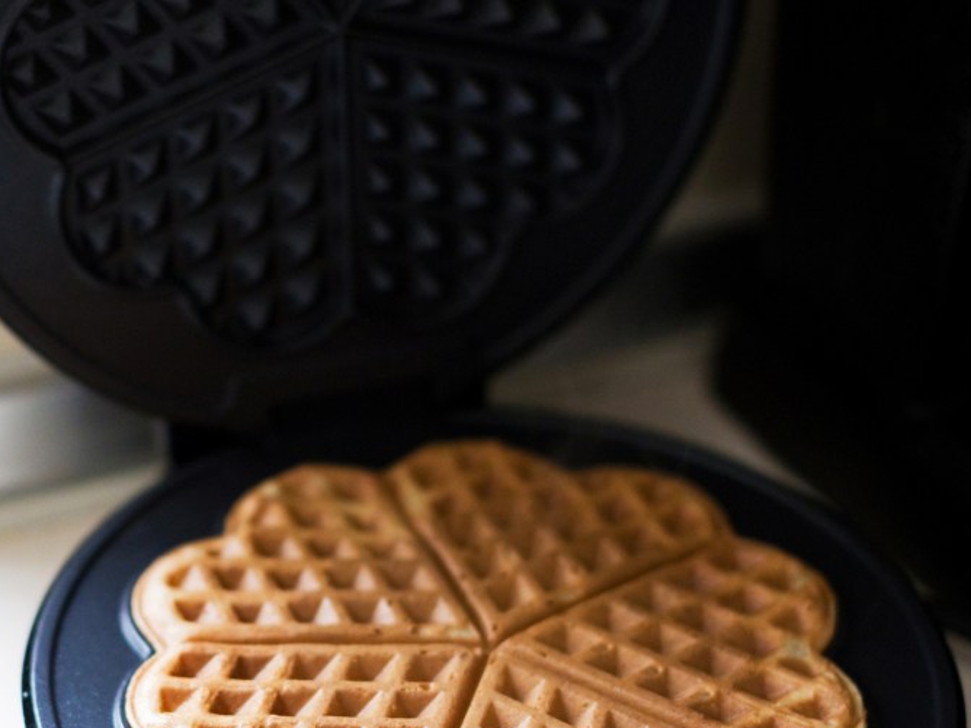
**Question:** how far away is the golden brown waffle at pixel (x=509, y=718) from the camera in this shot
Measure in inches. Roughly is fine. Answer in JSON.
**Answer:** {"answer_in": 24}

